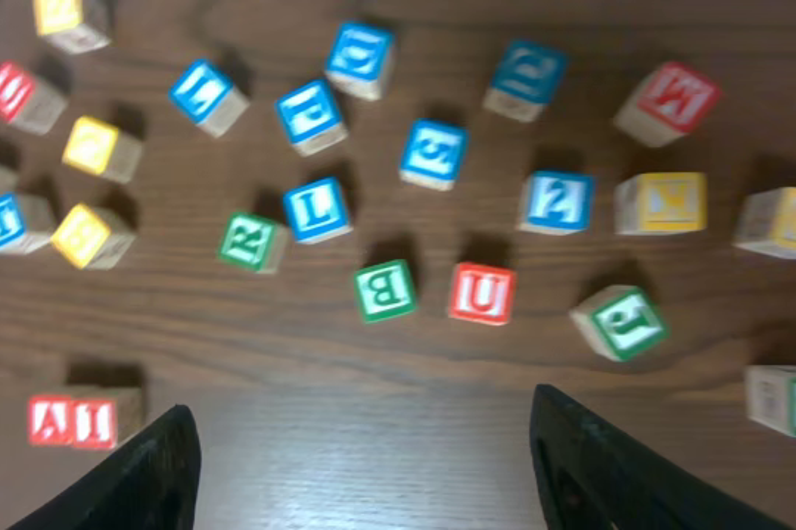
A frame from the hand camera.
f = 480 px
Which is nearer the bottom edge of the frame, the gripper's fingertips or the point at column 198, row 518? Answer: the point at column 198, row 518
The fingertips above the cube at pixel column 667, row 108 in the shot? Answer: no
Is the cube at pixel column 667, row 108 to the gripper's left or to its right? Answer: right
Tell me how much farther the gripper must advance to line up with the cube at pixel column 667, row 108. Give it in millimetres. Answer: 191 mm
